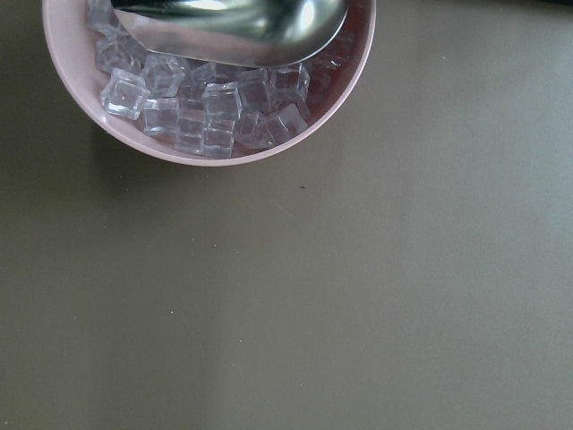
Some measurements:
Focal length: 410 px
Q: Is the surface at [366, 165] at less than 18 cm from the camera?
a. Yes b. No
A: b
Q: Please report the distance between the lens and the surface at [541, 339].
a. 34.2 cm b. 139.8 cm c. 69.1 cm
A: a
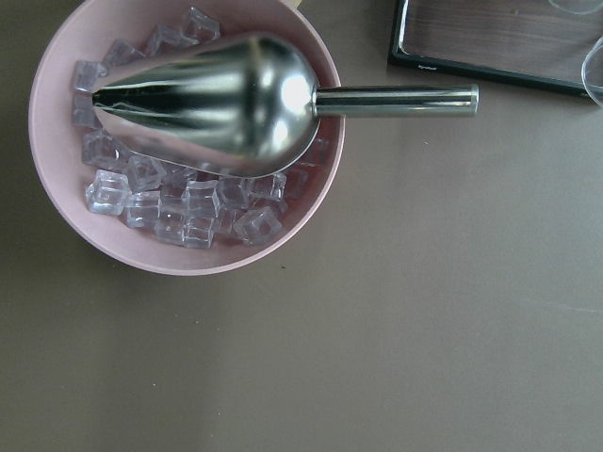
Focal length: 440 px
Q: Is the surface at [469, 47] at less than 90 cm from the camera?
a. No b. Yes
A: b
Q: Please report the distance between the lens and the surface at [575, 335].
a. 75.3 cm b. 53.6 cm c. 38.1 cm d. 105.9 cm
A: c
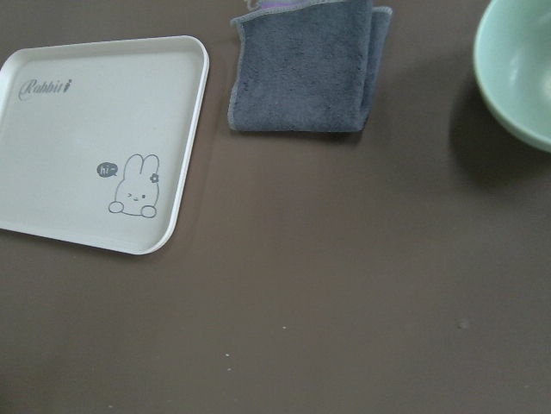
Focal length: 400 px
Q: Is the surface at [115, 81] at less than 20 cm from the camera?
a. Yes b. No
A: b
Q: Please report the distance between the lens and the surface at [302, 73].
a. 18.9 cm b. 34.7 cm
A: b
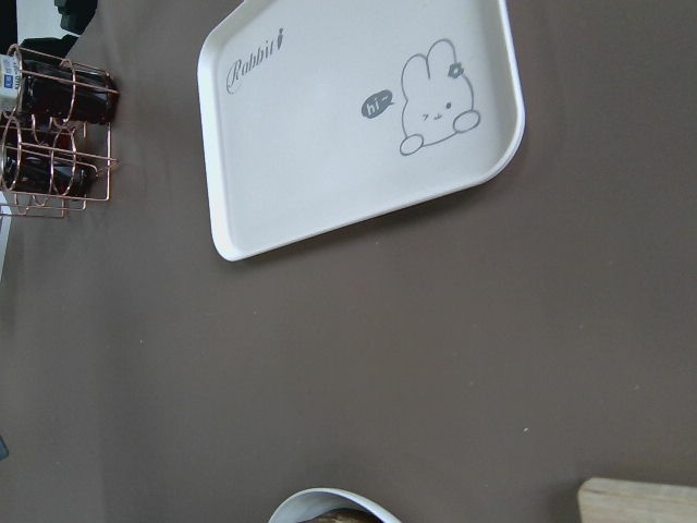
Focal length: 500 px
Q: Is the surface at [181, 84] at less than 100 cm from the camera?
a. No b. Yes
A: b
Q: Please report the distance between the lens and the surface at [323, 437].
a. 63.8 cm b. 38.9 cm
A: b
